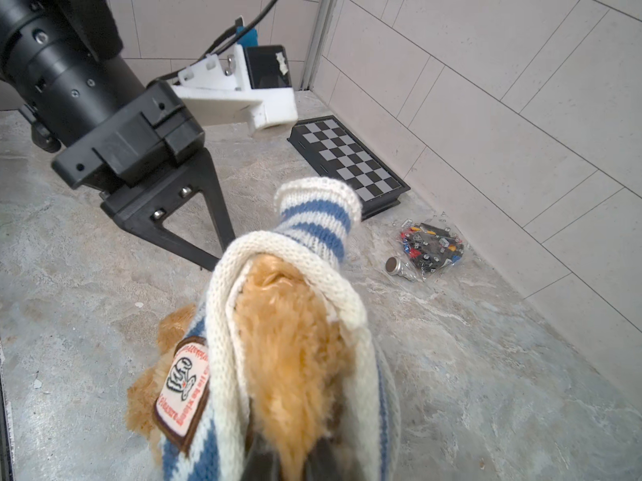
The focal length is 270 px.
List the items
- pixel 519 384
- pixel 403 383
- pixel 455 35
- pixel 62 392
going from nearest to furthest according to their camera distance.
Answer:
pixel 62 392 < pixel 403 383 < pixel 519 384 < pixel 455 35

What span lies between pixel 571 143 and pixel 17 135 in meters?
0.863

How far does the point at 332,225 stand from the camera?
116 mm

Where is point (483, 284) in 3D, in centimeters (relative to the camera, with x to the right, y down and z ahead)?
(28.9, 7.8, 53.3)

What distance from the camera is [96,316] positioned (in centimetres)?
27.4

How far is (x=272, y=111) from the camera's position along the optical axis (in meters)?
0.182

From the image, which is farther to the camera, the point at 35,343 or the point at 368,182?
the point at 368,182

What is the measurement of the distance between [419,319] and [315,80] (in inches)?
27.14

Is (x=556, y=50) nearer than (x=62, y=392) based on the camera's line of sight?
No

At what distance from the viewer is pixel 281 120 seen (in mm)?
186

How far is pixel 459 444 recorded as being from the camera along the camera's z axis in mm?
339

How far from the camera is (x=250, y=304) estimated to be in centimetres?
9.0

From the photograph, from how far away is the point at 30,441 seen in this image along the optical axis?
19.7 centimetres

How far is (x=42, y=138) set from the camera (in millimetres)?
140

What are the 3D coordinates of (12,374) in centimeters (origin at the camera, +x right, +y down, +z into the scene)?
(-30.2, 12.1, 21.7)

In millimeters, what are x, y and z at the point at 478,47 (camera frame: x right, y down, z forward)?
(264, -309, 532)

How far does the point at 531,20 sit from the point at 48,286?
2.466 feet

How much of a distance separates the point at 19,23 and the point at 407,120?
0.647 m

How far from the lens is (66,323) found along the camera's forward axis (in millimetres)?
258

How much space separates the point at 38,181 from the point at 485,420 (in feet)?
2.266

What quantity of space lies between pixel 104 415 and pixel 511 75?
71.7cm

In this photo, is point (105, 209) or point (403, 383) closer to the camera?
point (105, 209)

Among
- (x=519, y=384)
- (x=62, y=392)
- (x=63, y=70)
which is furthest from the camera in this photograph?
(x=519, y=384)
